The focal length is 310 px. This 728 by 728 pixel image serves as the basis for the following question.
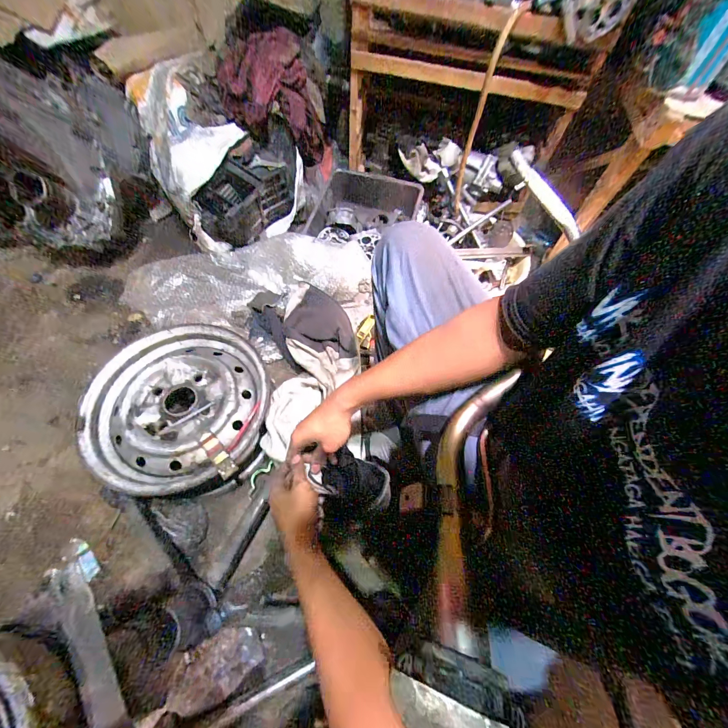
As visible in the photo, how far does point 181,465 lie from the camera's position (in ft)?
1.919

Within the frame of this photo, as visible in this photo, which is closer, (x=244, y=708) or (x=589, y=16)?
(x=244, y=708)

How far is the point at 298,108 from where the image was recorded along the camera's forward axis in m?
0.794

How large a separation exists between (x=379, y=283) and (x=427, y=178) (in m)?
0.663

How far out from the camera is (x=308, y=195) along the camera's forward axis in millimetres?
1019

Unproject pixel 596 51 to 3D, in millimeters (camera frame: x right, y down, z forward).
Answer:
(503, -677, 668)

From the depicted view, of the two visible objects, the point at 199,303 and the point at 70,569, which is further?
the point at 199,303

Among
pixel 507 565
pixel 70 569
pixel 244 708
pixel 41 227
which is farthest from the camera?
pixel 41 227

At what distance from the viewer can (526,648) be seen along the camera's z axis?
280mm

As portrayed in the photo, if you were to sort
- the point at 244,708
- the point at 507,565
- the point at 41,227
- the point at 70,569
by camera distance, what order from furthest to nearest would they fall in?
the point at 41,227
the point at 70,569
the point at 244,708
the point at 507,565

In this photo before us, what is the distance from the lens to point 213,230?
2.914 ft

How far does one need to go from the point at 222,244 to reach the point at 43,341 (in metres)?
0.508

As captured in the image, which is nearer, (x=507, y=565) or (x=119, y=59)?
(x=507, y=565)

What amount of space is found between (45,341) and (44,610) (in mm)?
593

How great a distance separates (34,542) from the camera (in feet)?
1.979

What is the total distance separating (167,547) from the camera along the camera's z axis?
1.896 ft

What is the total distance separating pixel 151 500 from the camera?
2.017 ft

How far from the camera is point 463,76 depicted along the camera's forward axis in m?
0.812

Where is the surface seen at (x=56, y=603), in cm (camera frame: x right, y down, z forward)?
(-54.3, 42.3, 54.5)

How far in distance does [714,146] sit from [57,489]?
1.098m

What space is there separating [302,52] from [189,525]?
3.567ft

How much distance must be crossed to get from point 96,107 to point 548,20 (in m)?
1.154

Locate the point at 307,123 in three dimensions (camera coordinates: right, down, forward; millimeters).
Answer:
(-158, -668, 858)
